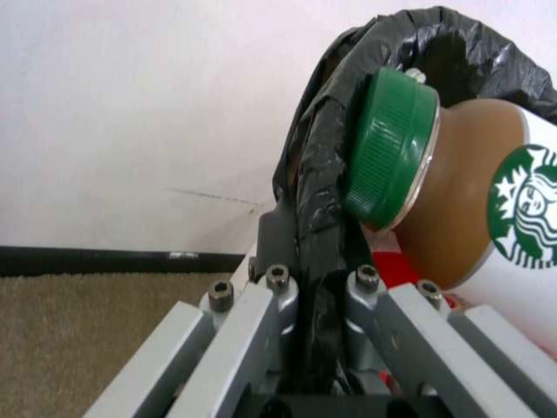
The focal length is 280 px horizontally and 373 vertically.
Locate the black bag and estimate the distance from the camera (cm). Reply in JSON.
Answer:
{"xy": [325, 175], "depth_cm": 10.9}

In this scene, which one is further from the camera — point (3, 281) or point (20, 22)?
point (3, 281)

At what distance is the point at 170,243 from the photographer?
1.603 ft

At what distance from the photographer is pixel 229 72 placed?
0.296m

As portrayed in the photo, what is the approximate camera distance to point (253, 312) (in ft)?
0.261

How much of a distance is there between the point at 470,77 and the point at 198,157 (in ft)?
1.005

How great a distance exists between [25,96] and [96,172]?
0.096 metres

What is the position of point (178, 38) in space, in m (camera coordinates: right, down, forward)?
(-0.090, -0.117, 0.256)

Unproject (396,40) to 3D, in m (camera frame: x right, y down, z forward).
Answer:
(0.053, -0.056, 0.124)

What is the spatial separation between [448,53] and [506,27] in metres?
0.330

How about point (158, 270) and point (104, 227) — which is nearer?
point (104, 227)

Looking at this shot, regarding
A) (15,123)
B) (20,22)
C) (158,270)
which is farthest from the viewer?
(158,270)

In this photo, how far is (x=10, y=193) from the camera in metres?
0.325

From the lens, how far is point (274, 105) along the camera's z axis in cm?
34.5

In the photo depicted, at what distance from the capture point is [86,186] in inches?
13.70

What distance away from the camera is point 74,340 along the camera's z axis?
42.1 centimetres

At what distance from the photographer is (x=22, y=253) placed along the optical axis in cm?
39.5

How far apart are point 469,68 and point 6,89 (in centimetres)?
35.0
